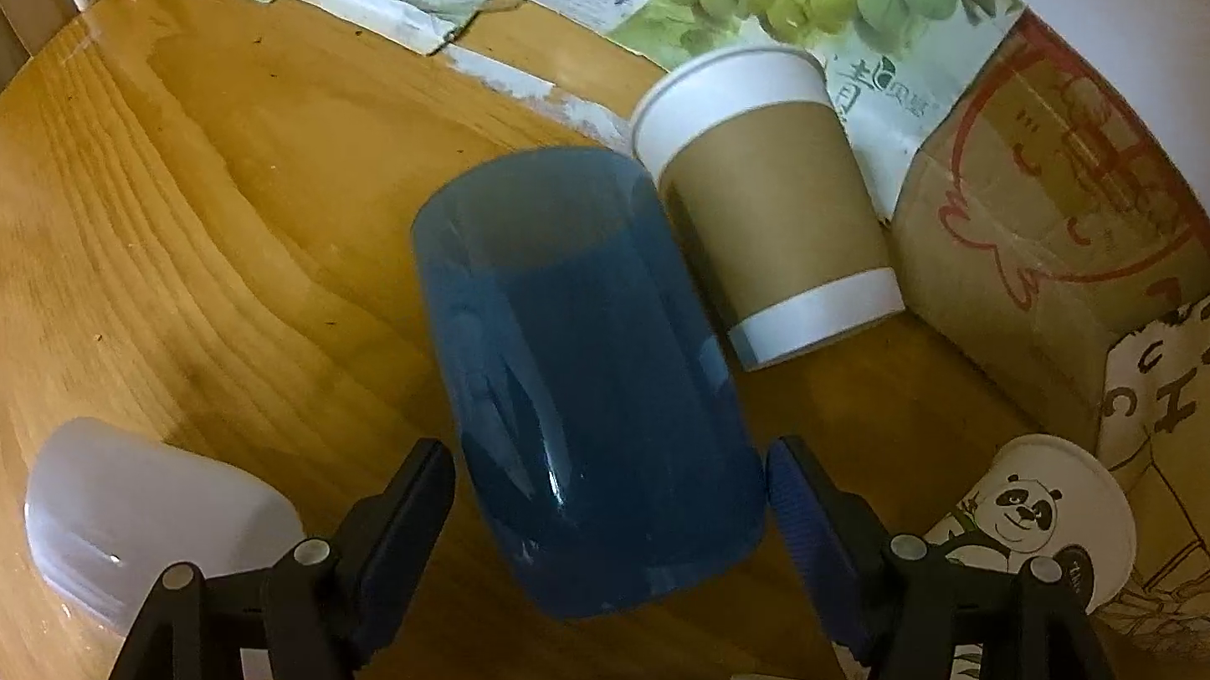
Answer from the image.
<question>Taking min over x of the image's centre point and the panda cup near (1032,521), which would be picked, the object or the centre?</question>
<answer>the centre</answer>
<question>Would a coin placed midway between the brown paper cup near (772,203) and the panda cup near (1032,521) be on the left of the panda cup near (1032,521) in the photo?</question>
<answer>yes</answer>
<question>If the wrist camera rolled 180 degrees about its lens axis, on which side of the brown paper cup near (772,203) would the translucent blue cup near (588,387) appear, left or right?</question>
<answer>right</answer>
